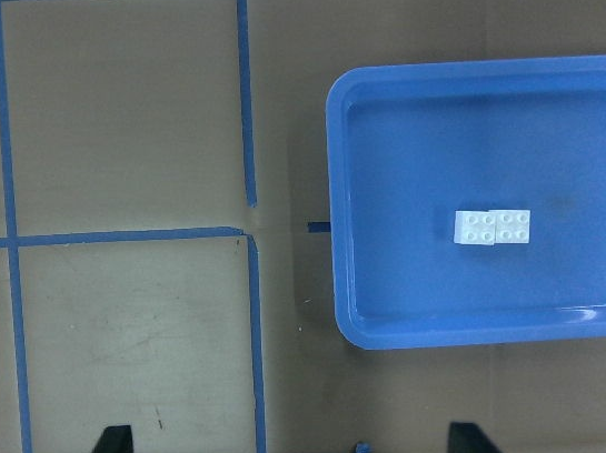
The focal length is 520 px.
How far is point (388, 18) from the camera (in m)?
0.50
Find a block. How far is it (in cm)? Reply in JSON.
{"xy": [474, 225], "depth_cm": 49.3}
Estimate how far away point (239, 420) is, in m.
0.53
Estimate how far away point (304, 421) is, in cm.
52.7
